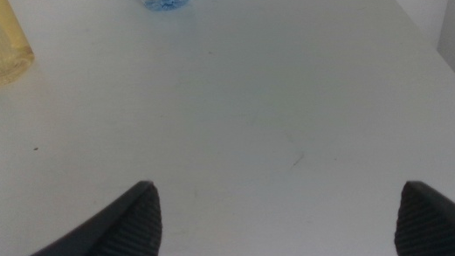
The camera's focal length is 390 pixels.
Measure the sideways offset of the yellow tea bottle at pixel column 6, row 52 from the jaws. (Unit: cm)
left 27.0cm
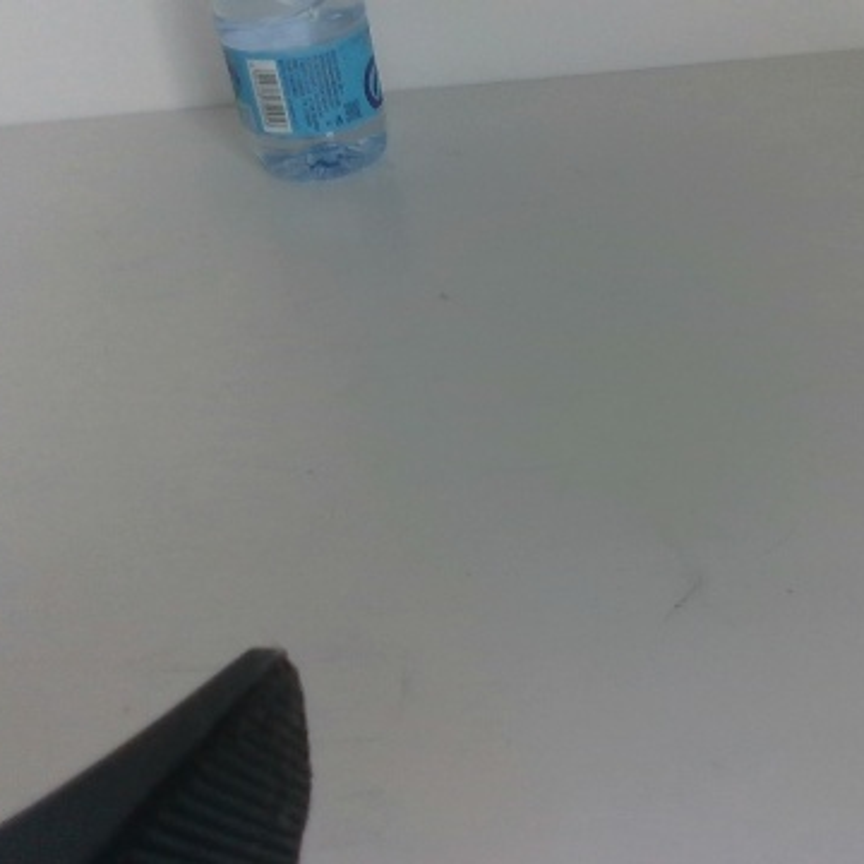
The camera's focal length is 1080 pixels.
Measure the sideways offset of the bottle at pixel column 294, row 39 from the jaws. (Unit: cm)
left 13.5cm
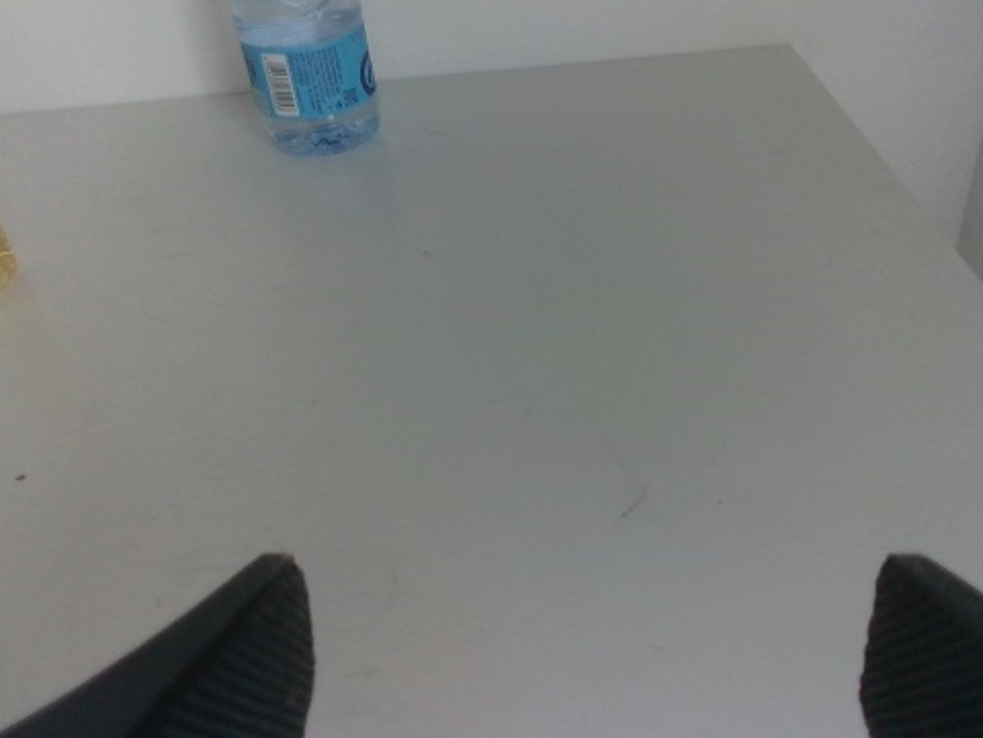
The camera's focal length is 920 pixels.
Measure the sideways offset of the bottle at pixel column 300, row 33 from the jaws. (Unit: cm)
left 13.5cm
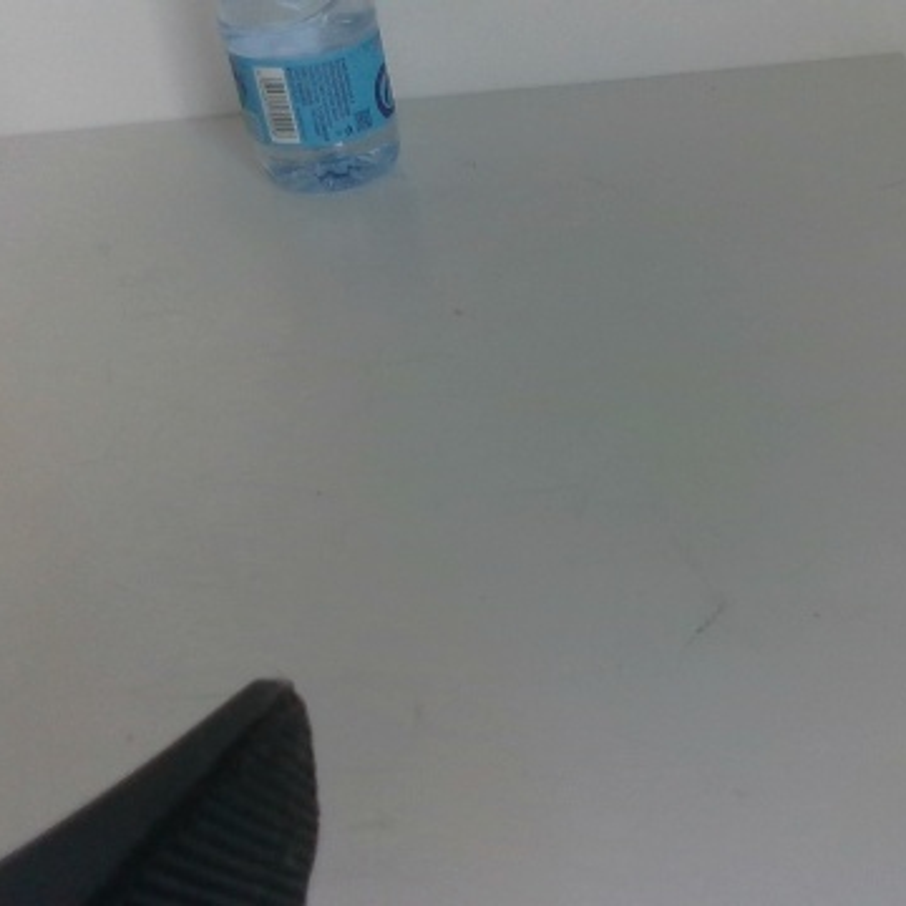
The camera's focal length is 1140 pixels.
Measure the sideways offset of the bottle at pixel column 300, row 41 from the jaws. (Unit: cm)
left 13.5cm
